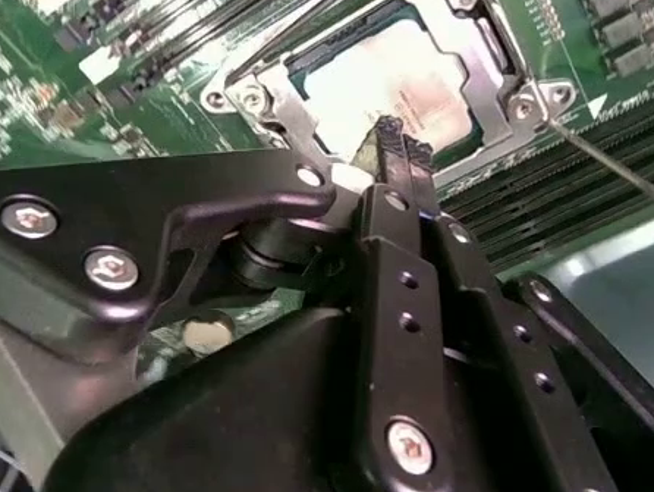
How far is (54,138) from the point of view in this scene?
19.5cm

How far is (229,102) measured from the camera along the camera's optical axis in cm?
18.3

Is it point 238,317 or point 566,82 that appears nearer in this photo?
point 566,82

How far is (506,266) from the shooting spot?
217 mm

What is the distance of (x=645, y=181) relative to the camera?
19.1 centimetres

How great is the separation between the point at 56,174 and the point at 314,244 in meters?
0.05

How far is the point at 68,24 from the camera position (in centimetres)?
15.3

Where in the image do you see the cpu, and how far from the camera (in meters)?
(386,88), 0.170 meters

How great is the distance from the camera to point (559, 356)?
10.7 centimetres

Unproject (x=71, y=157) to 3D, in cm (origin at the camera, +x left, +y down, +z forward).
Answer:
(8.7, -3.0, 19.9)

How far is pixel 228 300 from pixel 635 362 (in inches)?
5.29

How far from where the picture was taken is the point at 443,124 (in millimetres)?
177

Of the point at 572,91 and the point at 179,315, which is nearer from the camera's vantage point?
the point at 179,315

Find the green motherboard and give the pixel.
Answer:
(12, 58)

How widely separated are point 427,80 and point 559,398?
0.11m

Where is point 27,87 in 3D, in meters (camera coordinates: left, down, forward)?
(0.095, -0.050, 0.184)

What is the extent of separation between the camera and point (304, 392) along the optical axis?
0.241ft

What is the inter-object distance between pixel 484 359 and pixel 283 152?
54 millimetres

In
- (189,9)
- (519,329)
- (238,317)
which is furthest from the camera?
(238,317)
